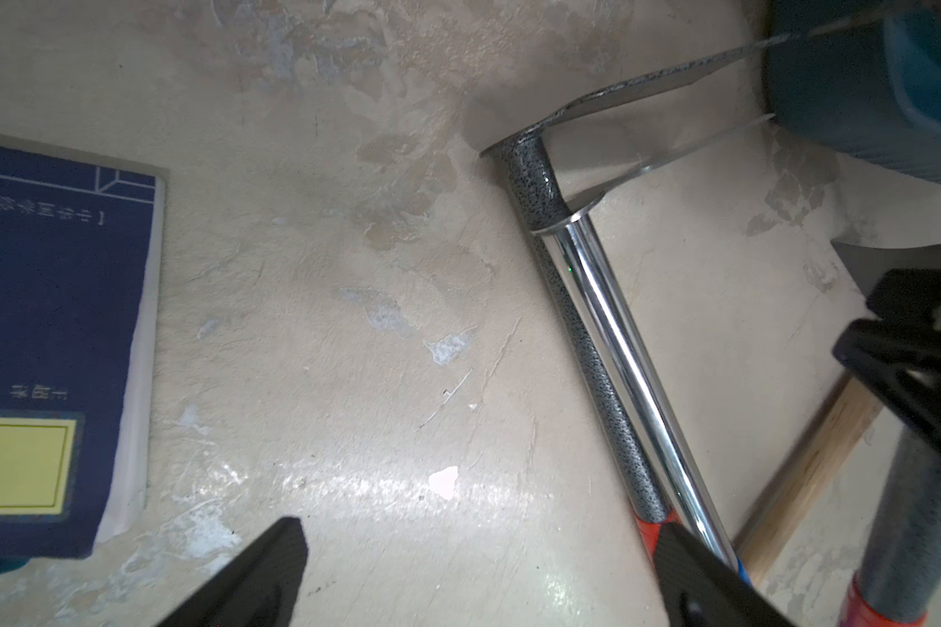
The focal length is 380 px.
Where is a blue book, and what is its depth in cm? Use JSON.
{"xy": [62, 222], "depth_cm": 13.2}
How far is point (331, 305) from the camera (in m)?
0.17
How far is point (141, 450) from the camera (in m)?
0.15
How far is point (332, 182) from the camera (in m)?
0.17
